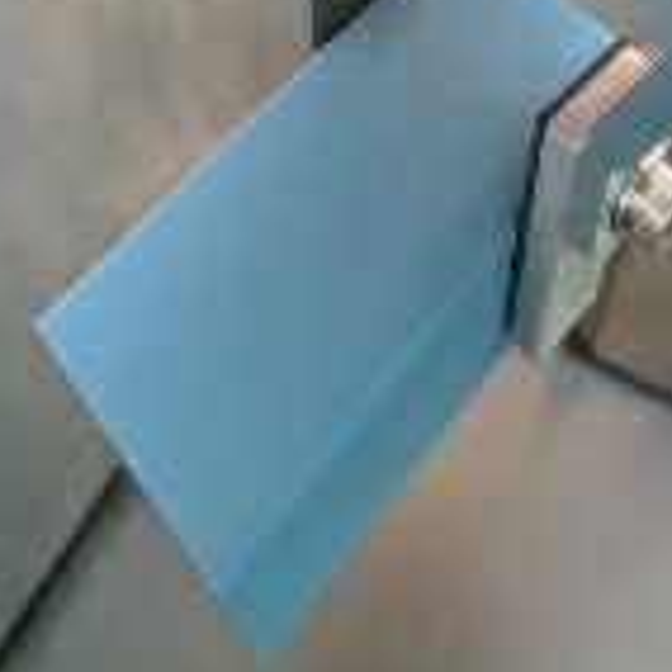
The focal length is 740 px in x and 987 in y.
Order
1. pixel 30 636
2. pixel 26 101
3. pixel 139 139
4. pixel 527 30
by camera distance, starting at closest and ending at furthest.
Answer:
pixel 527 30, pixel 30 636, pixel 26 101, pixel 139 139

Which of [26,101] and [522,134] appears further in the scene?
[26,101]

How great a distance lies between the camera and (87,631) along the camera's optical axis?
0.272m

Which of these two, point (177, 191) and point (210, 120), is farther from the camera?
point (210, 120)

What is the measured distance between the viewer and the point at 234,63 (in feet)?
1.134

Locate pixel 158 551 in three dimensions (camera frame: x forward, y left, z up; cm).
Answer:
(28.4, 6.6, -6.1)

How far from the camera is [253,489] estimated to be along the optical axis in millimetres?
115

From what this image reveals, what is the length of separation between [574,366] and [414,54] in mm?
183

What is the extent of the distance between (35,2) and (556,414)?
241 mm

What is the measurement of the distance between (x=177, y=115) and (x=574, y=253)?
0.237 m

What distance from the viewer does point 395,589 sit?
0.876ft

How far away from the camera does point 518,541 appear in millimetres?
270

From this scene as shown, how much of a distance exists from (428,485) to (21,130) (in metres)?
0.186

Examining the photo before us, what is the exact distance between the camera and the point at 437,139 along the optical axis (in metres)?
0.140

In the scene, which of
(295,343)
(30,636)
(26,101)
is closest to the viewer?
(295,343)

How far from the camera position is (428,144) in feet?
0.460

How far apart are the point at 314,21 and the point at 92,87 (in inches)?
7.13

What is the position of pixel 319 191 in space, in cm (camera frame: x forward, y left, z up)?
(13.8, 0.3, 2.0)

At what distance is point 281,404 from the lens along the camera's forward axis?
0.120m

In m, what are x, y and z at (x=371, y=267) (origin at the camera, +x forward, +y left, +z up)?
(0.130, -0.006, 0.009)

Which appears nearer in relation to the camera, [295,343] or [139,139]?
[295,343]

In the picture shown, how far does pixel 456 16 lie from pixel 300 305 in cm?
6.2

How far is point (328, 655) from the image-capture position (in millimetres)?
258
